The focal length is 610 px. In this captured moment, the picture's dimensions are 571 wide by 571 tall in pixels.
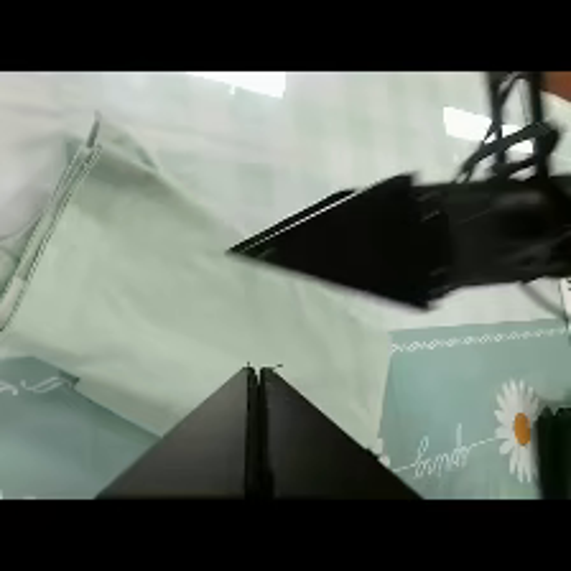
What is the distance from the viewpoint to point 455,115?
0.77m

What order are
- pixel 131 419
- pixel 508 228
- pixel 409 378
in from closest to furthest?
pixel 508 228
pixel 131 419
pixel 409 378

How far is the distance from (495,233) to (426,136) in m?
0.47

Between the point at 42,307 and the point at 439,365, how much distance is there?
41.9 cm

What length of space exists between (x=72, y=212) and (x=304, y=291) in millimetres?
214

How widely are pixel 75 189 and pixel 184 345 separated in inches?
5.28

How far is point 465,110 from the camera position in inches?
31.26

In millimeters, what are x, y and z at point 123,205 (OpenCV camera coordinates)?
(-102, -65, 441)

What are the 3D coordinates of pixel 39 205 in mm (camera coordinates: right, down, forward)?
(-149, -59, 403)

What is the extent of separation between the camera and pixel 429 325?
2.126 feet

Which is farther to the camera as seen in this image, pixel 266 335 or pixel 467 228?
pixel 266 335

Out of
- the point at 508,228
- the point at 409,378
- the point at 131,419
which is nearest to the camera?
the point at 508,228

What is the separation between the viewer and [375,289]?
299 millimetres

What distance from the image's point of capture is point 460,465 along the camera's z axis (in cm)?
63.4

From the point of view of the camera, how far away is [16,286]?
0.38 metres

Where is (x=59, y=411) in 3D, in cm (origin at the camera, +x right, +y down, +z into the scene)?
(-12.9, 7.3, 38.3)

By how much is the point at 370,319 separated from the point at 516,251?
302mm

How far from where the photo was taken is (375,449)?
1.838 ft

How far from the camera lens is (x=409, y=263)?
0.970 ft

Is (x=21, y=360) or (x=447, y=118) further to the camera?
(x=447, y=118)

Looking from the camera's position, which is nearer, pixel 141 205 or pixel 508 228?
pixel 508 228

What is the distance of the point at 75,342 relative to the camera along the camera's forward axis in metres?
0.40

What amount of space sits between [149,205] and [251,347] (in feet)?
0.45
